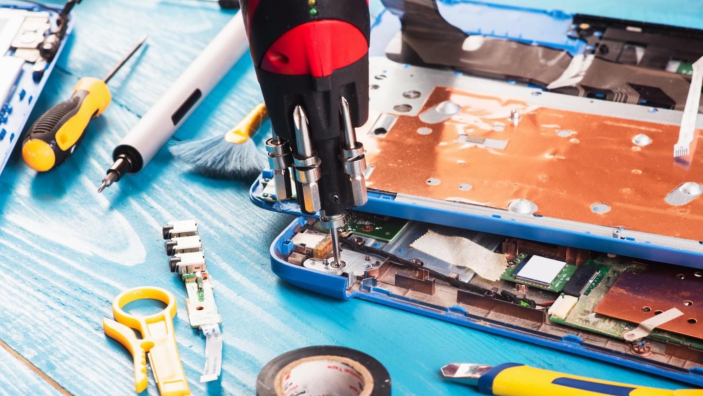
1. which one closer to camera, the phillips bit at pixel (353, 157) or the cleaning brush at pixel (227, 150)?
the phillips bit
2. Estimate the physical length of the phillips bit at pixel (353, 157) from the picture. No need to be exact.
48 mm
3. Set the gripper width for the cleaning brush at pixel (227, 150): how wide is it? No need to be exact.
24 mm
